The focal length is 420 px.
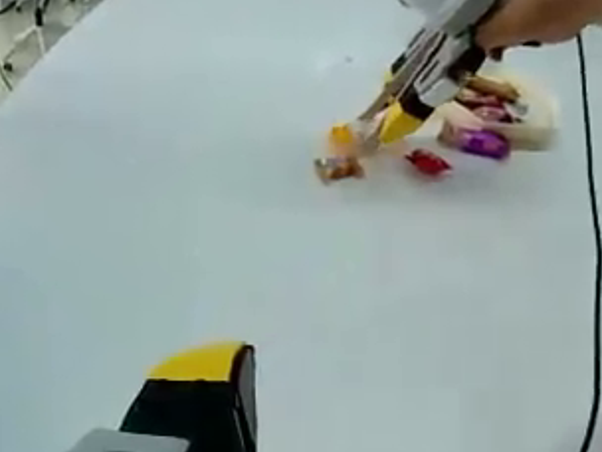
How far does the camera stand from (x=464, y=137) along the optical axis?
431mm

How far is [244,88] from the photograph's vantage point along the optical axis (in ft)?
1.63

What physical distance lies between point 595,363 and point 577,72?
0.68 metres

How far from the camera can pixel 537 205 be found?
37.9cm

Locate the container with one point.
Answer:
(511, 115)

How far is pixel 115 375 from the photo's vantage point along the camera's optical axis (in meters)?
0.25

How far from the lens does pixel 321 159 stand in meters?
0.40

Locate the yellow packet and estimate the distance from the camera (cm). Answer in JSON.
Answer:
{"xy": [347, 137], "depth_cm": 41.3}

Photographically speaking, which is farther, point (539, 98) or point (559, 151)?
point (539, 98)

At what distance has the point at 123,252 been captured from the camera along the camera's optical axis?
1.038 feet

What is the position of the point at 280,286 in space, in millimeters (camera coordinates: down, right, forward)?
(44, -17, 308)

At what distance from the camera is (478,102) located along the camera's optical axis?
488 millimetres

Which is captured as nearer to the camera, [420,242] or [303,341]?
[303,341]

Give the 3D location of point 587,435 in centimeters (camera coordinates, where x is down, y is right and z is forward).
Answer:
(15.6, 17.5, 21.4)

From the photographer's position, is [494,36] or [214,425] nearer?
[214,425]

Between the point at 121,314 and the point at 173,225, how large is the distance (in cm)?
9.1

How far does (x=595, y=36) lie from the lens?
90.6cm

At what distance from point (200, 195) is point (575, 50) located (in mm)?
909

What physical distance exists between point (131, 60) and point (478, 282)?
51.6 cm
